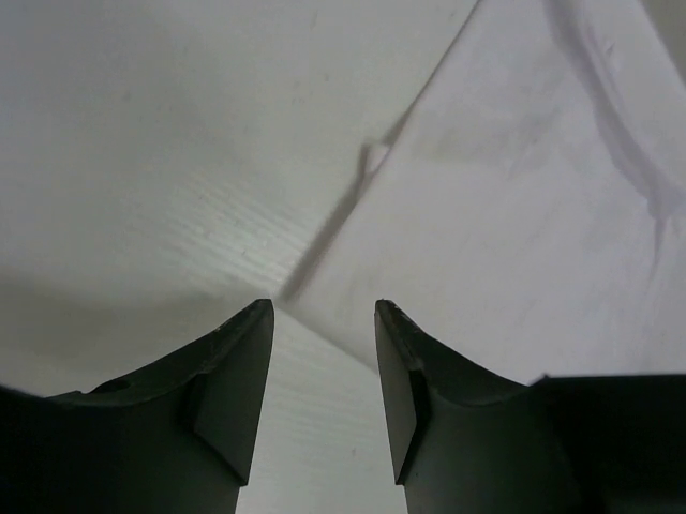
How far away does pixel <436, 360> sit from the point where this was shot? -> Approximately 3.5 inches
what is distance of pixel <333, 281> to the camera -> Approximately 8.1 inches
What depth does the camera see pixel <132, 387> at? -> Approximately 2.9 inches
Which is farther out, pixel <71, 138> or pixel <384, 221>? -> Pixel <384, 221>
